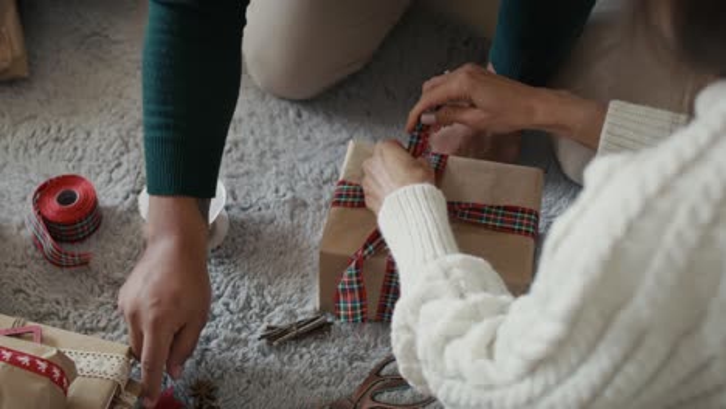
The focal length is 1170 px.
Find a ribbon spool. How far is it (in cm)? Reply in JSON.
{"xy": [64, 219], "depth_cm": 128.5}
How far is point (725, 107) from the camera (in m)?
0.76
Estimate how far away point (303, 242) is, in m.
1.34
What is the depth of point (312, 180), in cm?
139.4
